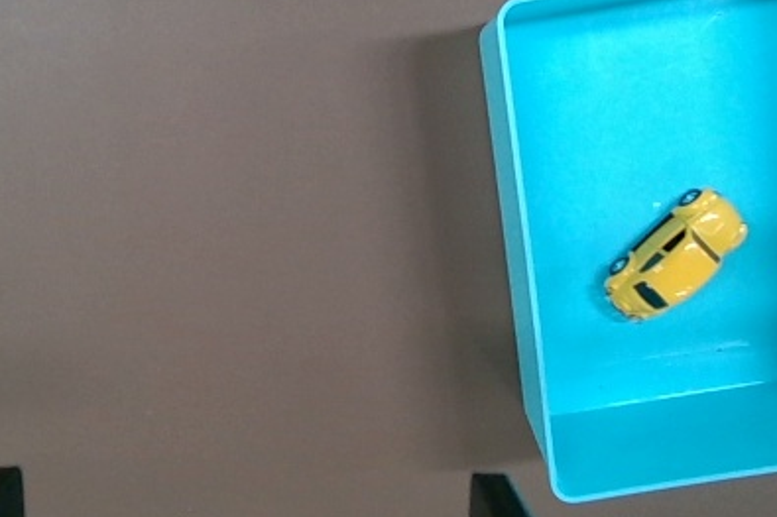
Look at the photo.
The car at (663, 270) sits 20.2 in from the camera.
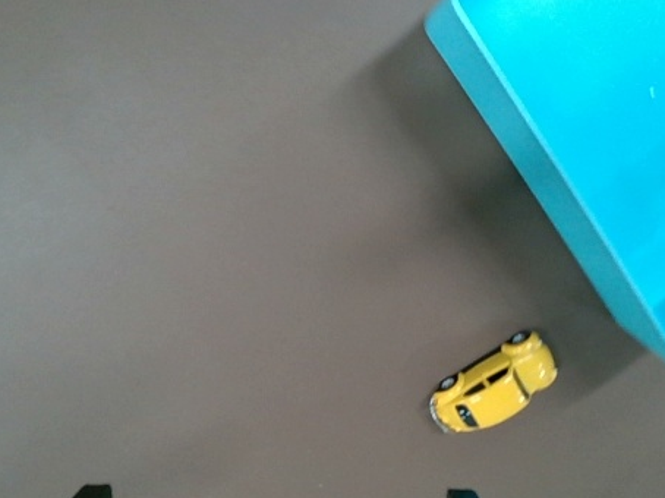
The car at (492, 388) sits 17.8 in from the camera.
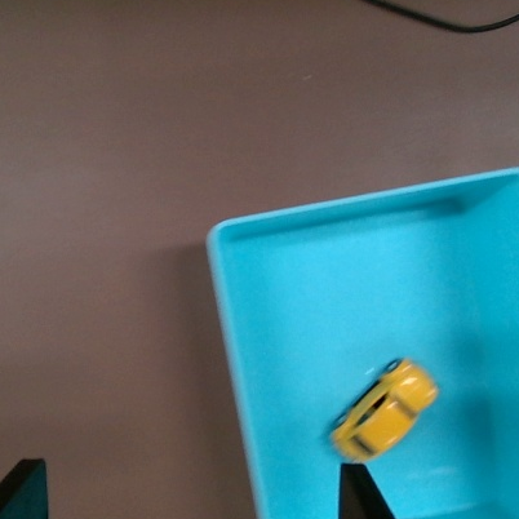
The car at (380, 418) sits 16.9 in from the camera.
